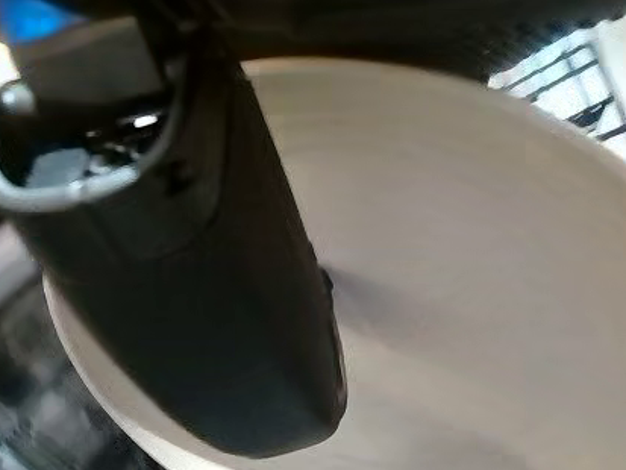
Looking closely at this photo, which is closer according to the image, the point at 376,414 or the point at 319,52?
the point at 319,52

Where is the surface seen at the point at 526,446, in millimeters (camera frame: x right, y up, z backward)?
(68, -67, -140)

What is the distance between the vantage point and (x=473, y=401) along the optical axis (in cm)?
14.6

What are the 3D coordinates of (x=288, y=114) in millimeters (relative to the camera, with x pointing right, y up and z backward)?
(-4, 23, -87)

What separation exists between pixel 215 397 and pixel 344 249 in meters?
0.059

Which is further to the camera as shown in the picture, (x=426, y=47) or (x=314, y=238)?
(x=314, y=238)

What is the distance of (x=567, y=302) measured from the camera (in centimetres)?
10.6

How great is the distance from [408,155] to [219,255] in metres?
0.050

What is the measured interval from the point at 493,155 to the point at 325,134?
1.28 inches

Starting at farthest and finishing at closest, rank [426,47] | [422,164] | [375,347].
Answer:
[375,347]
[422,164]
[426,47]

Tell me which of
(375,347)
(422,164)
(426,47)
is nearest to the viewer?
(426,47)

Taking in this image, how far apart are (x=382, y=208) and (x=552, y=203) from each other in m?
0.038

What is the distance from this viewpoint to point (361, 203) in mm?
110

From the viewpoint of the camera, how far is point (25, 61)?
5.0cm

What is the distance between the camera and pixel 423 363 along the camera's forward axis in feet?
0.480

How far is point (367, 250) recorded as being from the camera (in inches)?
4.79

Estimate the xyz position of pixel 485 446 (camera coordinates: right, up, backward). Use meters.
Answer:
(0.059, -0.072, -0.151)

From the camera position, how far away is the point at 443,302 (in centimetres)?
12.7

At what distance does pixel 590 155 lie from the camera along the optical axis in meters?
0.071

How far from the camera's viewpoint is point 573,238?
9.0 cm

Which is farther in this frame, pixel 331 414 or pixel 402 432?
pixel 402 432

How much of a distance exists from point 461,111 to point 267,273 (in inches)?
1.53

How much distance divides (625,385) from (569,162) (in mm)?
69
